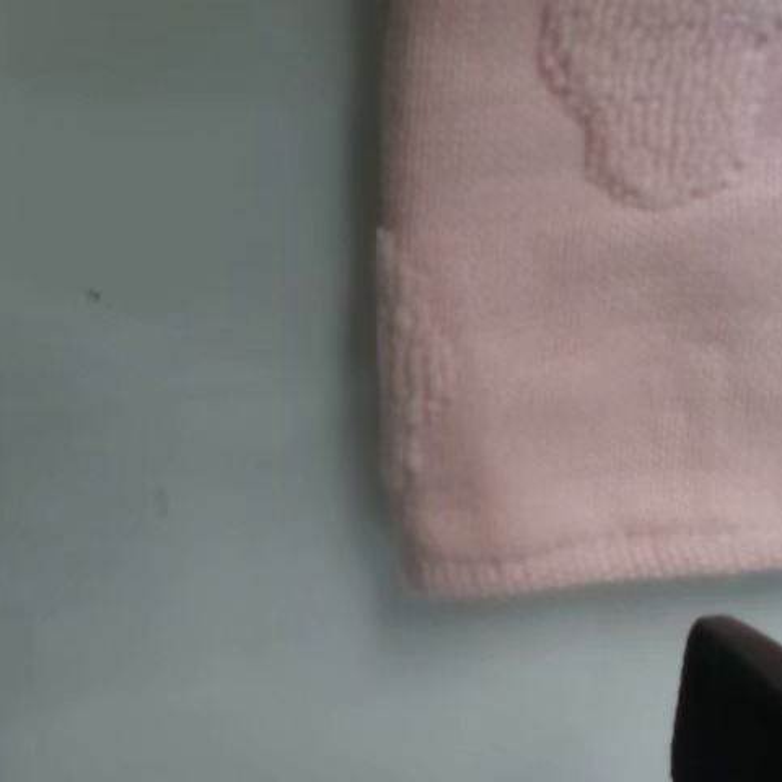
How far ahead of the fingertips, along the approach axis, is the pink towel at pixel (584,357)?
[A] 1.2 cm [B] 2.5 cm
B
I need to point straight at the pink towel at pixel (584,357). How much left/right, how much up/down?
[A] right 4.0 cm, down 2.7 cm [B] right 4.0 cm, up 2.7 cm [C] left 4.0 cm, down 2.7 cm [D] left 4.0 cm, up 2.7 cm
B
